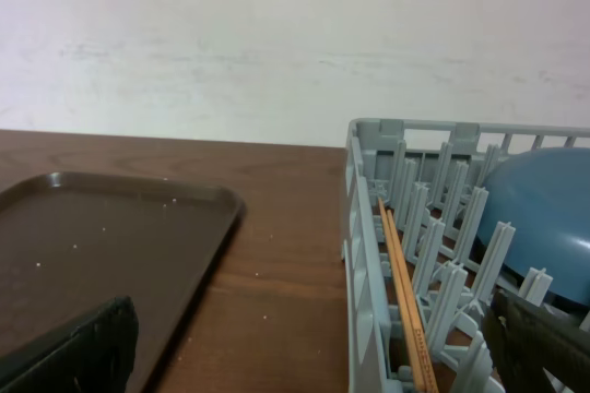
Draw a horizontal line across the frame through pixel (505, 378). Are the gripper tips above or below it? The gripper tips appear above pixel (505, 378) in the frame.
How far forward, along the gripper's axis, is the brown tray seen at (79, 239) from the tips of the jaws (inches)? Close to 9.9 in.
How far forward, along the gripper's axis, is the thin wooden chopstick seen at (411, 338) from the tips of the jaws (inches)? Close to 4.8 in.
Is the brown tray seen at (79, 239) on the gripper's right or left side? The answer is left.
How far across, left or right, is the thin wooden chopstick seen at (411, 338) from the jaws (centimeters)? My estimate is 7.8 cm right.
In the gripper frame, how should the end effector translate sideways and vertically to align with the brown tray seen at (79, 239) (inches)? It's 9.7 in left and 5.2 in down in the gripper's frame.
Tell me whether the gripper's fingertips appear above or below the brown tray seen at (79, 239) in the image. The gripper's fingertips appear below the brown tray seen at (79, 239) in the image.
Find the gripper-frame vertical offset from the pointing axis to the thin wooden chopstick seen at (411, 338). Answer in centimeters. Shift 13.3 cm down.
